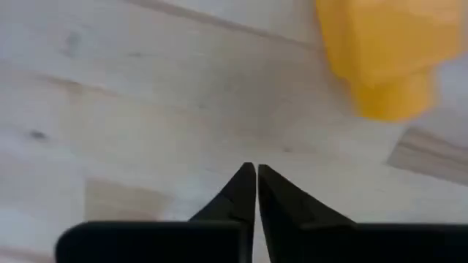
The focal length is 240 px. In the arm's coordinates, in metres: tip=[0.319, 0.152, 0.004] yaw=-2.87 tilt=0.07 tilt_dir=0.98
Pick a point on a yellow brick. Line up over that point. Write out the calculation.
Yellow brick: at (384, 54)
Where the gripper would land: (256, 157)
Error right in the picture ≈ 0.035 m
Error up in the picture ≈ 0.054 m
Picture right, in the arm's axes = (cos(yaw), sin(yaw)) = (cos(-2.87), sin(-2.87)) = (-0.963, -0.268)
Picture up, in the arm's axes = (-sin(yaw), cos(yaw)) = (0.268, -0.963)
Move = error right × picture right + error up × picture up = 0.035 × (-0.963, -0.268) + 0.054 × (0.268, -0.963) = (-0.019, -0.061) m
Goal = tip + move = (0.319, 0.152) + (-0.019, -0.061) = (0.300, 0.091) m
Distance to move = √((-0.019)² + (-0.061)²) = 0.064 m
Lined up before moving (within 0.02 m)? 0.064 ≥ 0.02, so no
